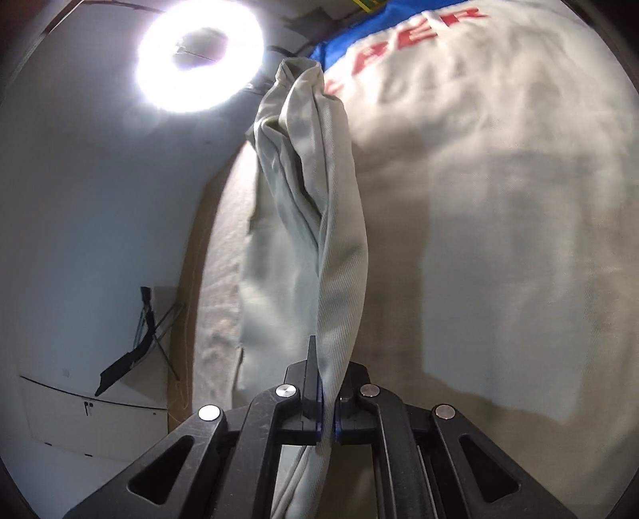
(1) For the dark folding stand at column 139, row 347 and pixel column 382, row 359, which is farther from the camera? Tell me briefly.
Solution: The dark folding stand at column 139, row 347, it's more distant.
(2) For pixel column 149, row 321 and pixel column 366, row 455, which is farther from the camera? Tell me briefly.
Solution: Pixel column 149, row 321, it's more distant.
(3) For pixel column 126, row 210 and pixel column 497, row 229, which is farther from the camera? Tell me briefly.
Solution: Pixel column 126, row 210, it's more distant.
